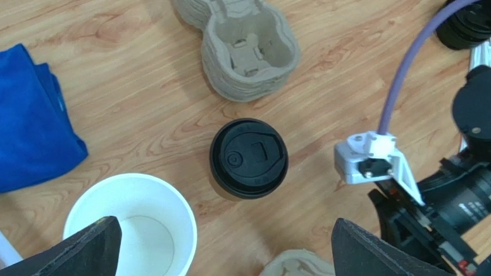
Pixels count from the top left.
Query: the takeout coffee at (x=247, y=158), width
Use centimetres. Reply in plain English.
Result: Side to side, the width of the takeout coffee at (x=247, y=158) is about 8.4 centimeters.
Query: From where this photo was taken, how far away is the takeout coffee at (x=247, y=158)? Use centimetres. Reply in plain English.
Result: Seen from the camera, the takeout coffee at (x=247, y=158) lies at a depth of 43.8 centimeters.
